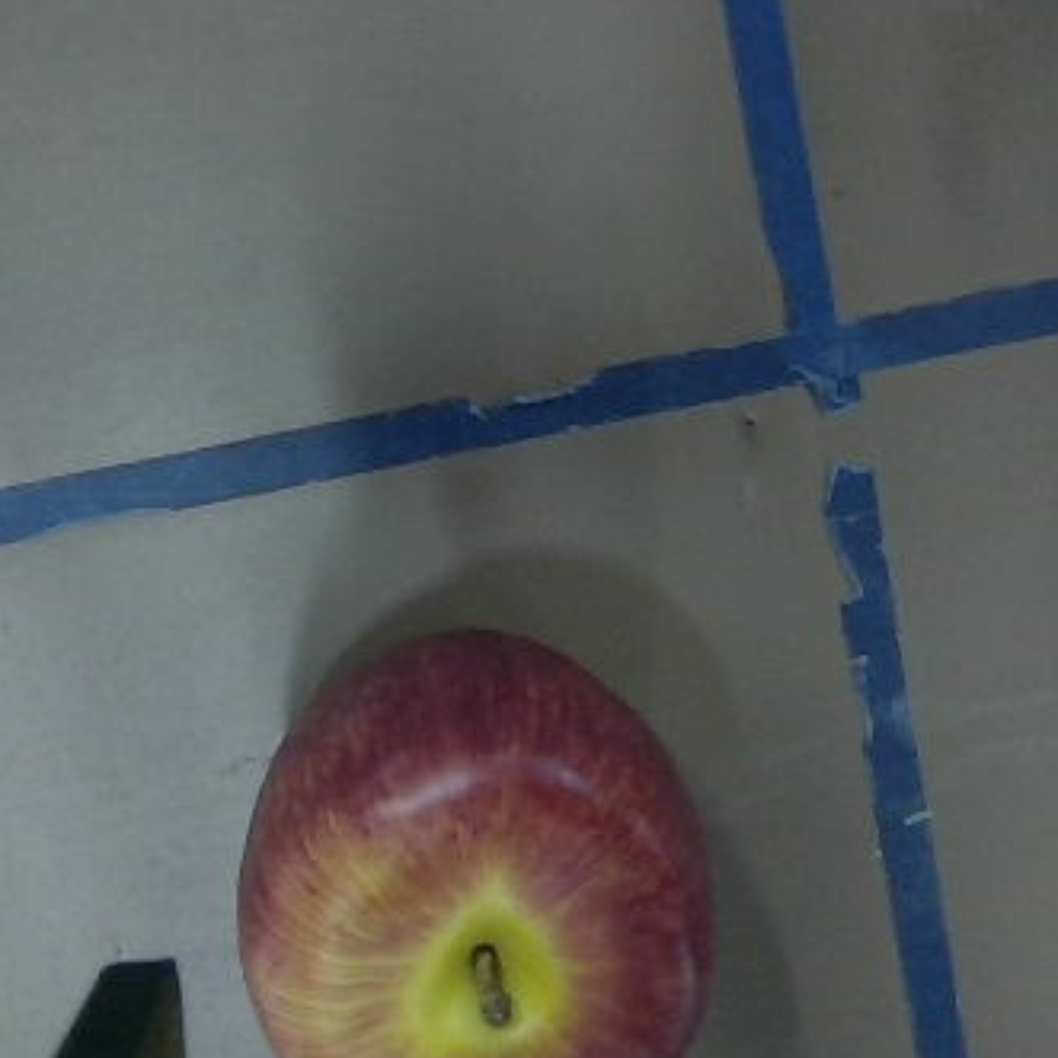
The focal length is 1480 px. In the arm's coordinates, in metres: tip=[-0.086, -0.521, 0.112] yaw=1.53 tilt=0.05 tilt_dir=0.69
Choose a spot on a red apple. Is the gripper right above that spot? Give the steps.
Red apple: at (477, 944)
Where the gripper would land: (589, 808)
Offset right in the picture: about -0.016 m
Offset up in the picture: about -0.021 m
Picture right, in the arm's axes = (cos(yaw), sin(yaw)) = (cos(1.53), sin(1.53)) = (0.041, 0.999)
Picture up, in the arm's axes = (-sin(yaw), cos(yaw)) = (-0.999, 0.041)
Move = offset right * picture right + offset up * picture up = -0.016 * (0.041, 0.999) + (-0.021) * (-0.999, 0.041) = (0.020, -0.017) m
Target = tip + move = (-0.086, -0.521) + (0.020, -0.017) = (-0.066, -0.538) m
Distance to move = sqrt(0.020^2 + (-0.017)^2) = 0.026 m
Lined up (within 0.02 m)? 0.026 >= 0.02, so no
